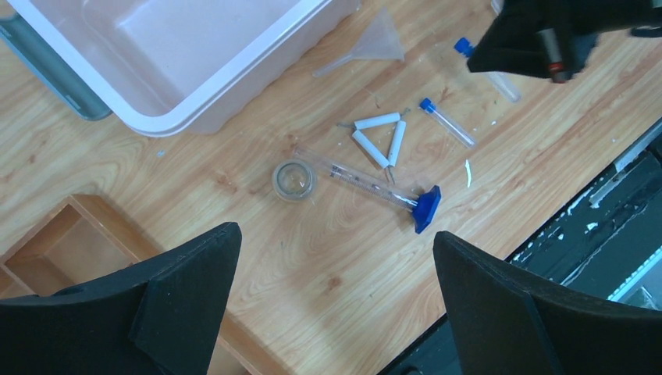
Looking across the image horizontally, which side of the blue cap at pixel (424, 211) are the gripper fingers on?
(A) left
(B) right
A
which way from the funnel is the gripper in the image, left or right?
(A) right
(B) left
B
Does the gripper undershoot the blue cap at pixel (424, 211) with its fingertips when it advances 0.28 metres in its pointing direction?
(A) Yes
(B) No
B
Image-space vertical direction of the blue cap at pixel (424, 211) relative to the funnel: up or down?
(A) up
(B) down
B
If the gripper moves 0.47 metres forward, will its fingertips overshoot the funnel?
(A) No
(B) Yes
B
